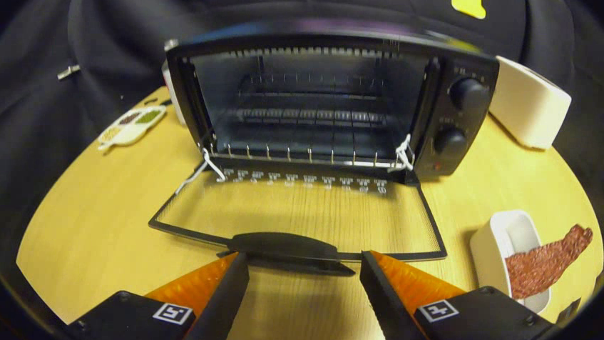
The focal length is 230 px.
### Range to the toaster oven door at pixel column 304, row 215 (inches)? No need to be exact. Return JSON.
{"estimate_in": 10}

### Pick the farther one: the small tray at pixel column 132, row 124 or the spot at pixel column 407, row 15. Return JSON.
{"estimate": "spot at pixel column 407, row 15"}

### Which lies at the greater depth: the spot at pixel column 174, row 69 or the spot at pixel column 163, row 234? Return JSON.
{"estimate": "spot at pixel column 163, row 234"}

